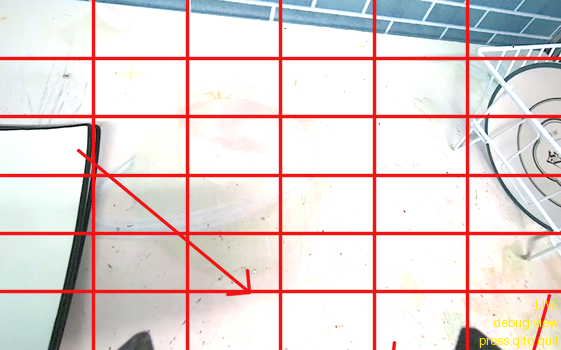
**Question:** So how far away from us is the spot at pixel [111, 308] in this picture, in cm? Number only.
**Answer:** 24.5

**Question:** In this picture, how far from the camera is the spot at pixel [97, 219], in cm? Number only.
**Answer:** 27.4

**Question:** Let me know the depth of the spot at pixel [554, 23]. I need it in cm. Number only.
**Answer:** 59.1

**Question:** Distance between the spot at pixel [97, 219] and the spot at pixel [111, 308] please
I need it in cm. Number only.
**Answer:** 7.1

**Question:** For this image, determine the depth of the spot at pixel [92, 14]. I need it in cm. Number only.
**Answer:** 39.3

